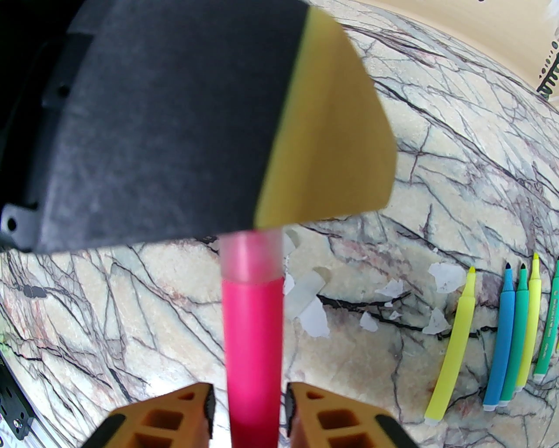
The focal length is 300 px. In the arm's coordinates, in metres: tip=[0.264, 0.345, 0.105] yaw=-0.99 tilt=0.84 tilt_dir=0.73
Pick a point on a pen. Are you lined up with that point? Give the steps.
Pen: pixel (253, 332)
Where the gripper would land if lowered straight down: (258, 372)
Offset right in the image ≈ 0.004 m
Offset up in the image ≈ 0.014 m
Image right, in the arm's axes = (cos(yaw), sin(yaw)) = (cos(-0.99), sin(-0.99)) = (0.549, -0.836)
Image up, in the arm's axes = (-sin(yaw), cos(yaw)) = (0.836, 0.549)
Move = offset right * image right + offset up * image up = 0.004 * (0.549, -0.836) + 0.014 * (0.836, 0.549) = (0.014, 0.004) m
New position = tip + move = (0.264, 0.345) + (0.014, 0.004) = (0.278, 0.349) m
Length of the move = sqrt(0.014^2 + 0.004^2) = 0.015 m
Lined up (within 0.02 m)? 0.015 < 0.02, so yes
